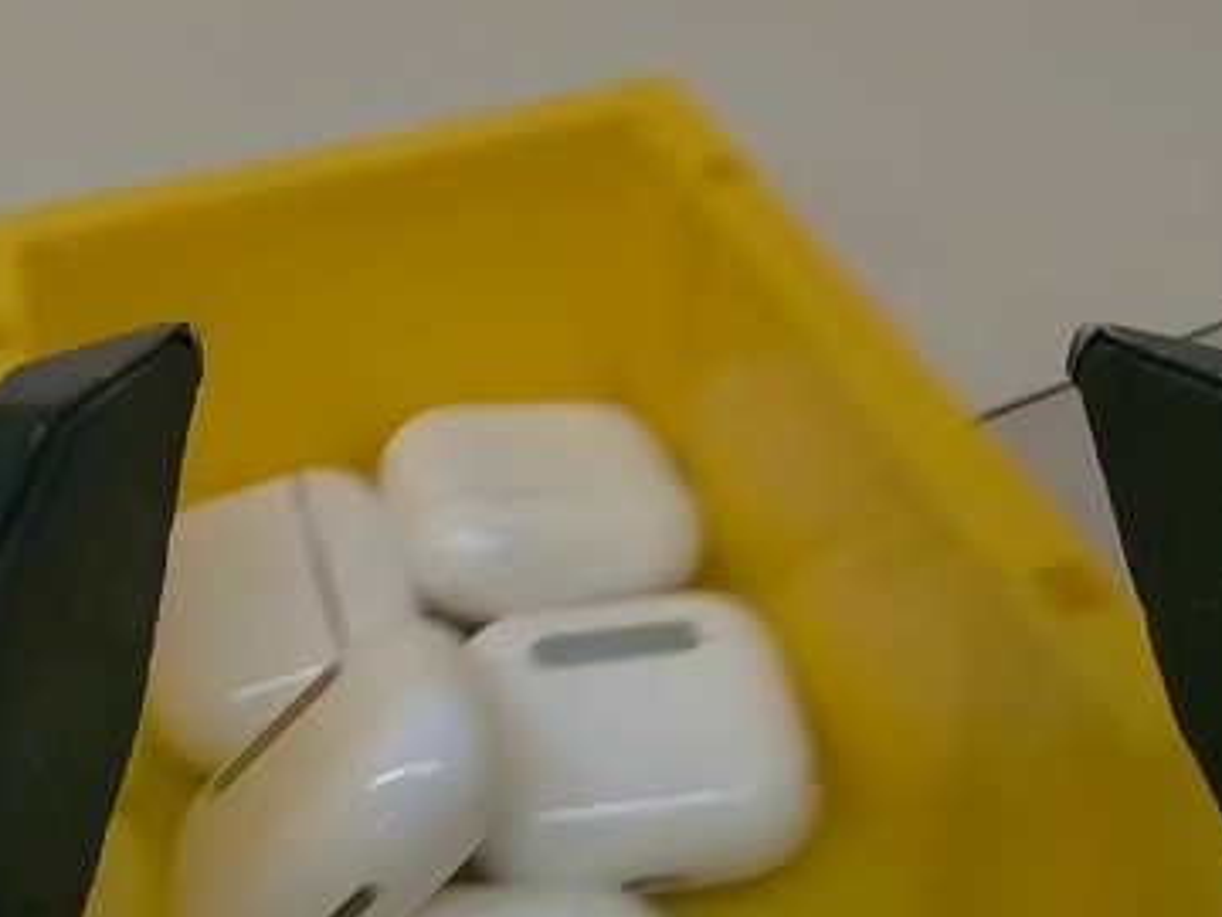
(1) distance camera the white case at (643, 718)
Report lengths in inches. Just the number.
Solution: 7.4
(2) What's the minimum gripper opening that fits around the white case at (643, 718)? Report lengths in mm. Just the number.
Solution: 43
